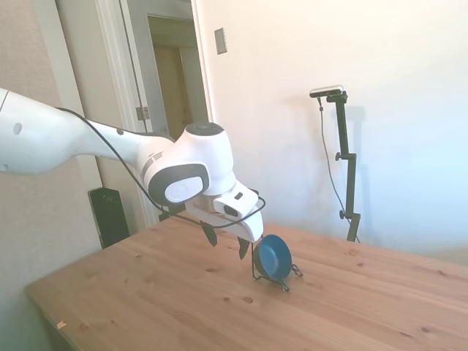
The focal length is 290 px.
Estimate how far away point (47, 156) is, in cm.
38.9
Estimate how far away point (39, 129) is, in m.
0.374
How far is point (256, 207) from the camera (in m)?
0.601
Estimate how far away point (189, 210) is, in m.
0.694
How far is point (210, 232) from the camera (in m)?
0.715
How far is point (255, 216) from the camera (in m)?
0.592
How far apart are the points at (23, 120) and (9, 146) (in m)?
0.037
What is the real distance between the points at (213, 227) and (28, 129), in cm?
45.1
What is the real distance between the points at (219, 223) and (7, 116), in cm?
42.5
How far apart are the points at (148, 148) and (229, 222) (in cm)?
22.9
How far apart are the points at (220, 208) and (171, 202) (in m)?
0.110
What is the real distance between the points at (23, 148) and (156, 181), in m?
0.191
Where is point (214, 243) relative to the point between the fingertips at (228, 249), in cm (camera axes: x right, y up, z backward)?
-3.6, 1.4, -1.3
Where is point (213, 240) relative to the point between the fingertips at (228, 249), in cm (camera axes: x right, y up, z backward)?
-3.8, 2.3, -0.7
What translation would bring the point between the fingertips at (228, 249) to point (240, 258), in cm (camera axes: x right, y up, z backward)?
3.1, -1.3, 3.4
